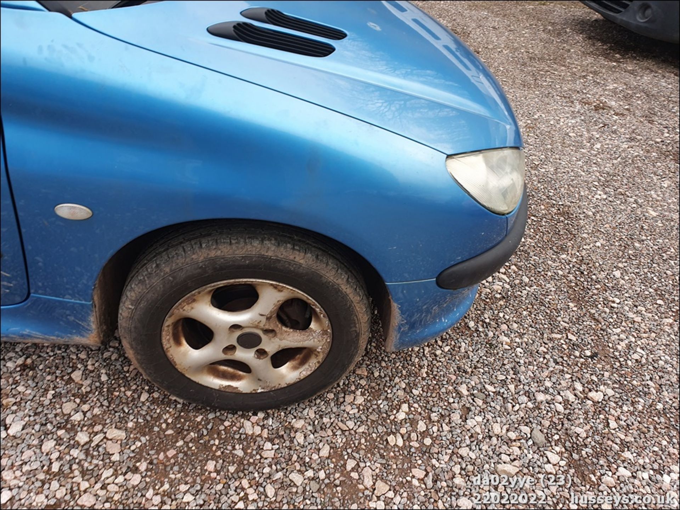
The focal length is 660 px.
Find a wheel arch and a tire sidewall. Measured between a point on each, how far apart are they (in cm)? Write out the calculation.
Wheel arch: pixel (147, 239), depth ≈ 154.9 cm
Tire sidewall: pixel (243, 269), depth ≈ 145.0 cm
Difference across the image ≈ 24.7 cm
Depth difference = 154.9 − 145.0 = 9.9 cm
Total distance = √(difference across the image² + depth difference²) = √(24.7² + 9.9²) = 26.6 cm
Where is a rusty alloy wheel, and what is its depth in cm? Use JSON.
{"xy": [247, 334], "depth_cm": 158.3}
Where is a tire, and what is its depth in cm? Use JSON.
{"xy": [226, 299], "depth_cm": 160.7}
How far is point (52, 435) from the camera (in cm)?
163.4
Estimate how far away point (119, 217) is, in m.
1.36
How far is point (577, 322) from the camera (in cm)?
214.6
